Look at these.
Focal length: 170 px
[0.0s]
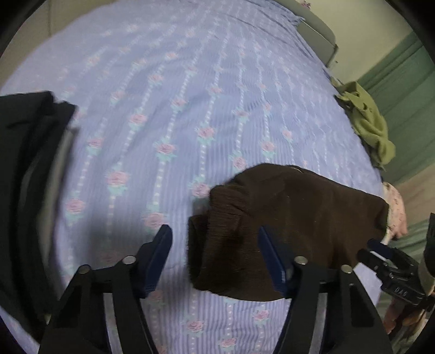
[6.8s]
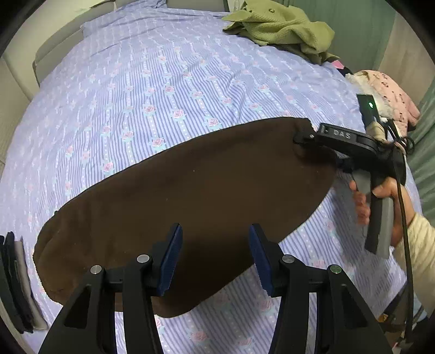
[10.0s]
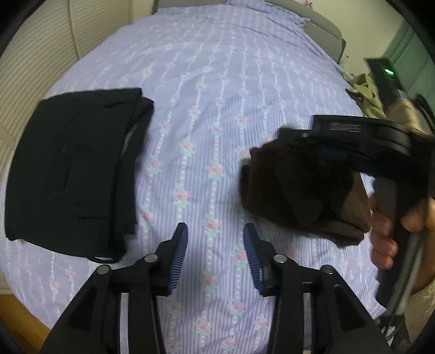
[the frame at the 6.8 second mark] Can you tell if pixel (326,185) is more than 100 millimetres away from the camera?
Yes
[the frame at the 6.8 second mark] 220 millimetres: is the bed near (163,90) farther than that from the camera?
Yes
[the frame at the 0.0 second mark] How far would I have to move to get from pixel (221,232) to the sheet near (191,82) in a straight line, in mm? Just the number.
240
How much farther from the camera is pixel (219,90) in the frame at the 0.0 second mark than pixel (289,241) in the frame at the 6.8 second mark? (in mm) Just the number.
42
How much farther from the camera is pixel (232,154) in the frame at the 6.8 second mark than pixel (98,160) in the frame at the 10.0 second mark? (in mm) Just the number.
66
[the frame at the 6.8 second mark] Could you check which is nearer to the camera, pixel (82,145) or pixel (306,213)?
pixel (306,213)
